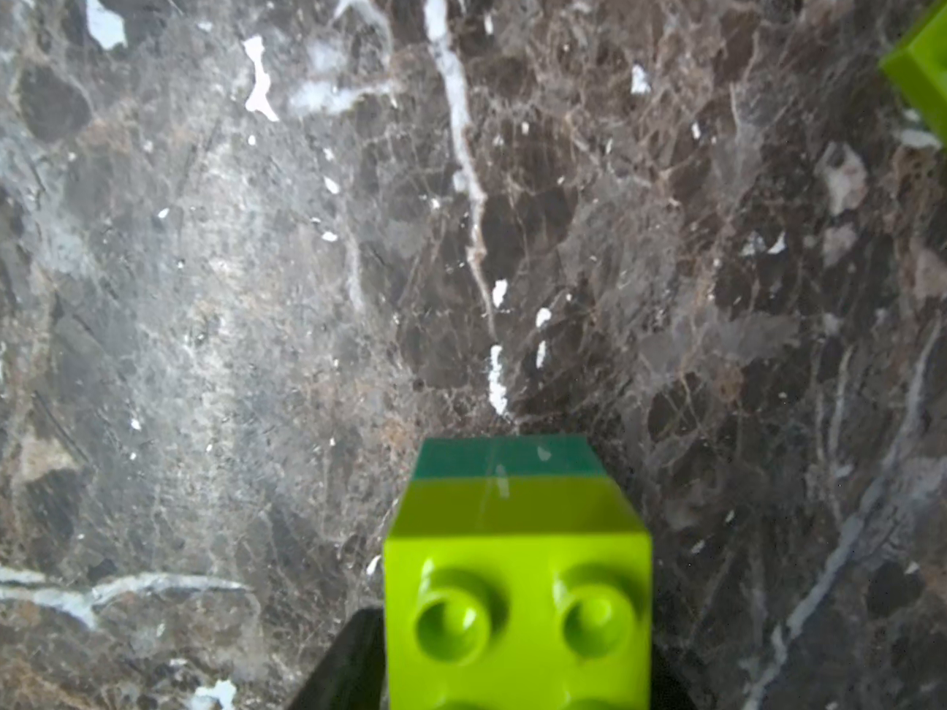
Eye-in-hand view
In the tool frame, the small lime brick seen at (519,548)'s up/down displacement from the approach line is 42 mm up.
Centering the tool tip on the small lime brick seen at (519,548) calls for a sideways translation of 3 mm to the right.
